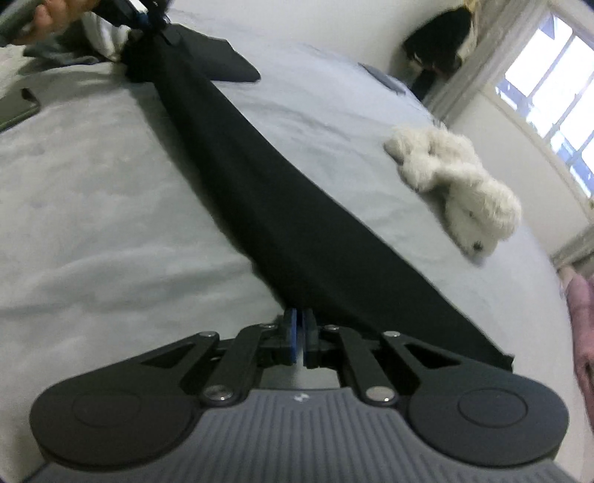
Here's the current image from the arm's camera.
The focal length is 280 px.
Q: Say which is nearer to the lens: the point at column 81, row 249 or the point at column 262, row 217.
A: The point at column 81, row 249
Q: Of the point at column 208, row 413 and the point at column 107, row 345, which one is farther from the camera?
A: The point at column 107, row 345
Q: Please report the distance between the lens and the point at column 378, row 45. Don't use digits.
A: One thousand seven hundred fifty-eight millimetres
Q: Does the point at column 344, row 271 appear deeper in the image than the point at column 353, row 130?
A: No
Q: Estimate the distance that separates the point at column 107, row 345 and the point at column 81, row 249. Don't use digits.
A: Sixty-six millimetres
